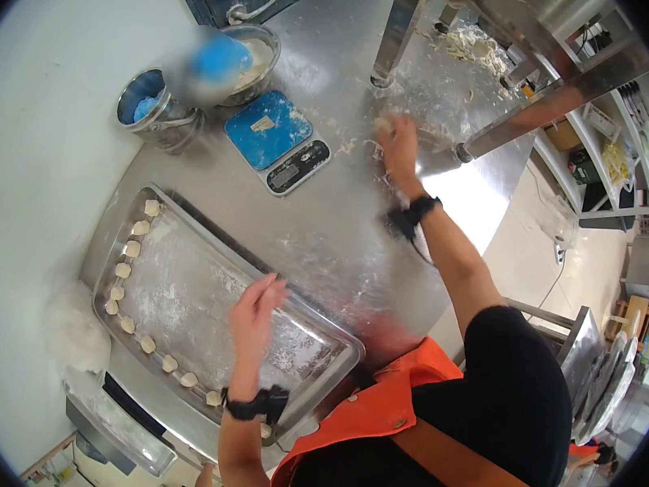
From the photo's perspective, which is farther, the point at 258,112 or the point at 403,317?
the point at 403,317

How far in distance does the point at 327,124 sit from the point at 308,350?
46.4 cm

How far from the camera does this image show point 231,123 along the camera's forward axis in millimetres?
432

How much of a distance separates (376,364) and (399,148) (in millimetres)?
437

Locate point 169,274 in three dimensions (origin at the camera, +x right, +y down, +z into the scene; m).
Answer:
(-0.334, 0.069, 0.464)

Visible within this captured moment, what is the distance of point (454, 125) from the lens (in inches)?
18.86

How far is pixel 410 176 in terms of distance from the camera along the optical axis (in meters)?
0.42

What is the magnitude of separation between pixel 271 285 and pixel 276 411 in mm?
199

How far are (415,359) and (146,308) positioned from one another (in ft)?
1.97

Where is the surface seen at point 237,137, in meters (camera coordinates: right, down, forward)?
(-0.168, -0.206, 0.434)

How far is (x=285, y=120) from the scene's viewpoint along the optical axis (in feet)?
1.43

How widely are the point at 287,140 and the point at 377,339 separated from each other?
436 mm

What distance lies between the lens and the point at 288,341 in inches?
18.74

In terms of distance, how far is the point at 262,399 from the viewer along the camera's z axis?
297 millimetres

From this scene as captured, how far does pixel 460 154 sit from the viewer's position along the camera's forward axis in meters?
0.48

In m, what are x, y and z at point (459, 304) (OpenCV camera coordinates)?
(0.195, 0.088, 0.315)

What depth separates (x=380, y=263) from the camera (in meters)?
0.49

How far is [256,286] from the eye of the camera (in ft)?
1.13

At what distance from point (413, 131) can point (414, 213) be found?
15.6 cm
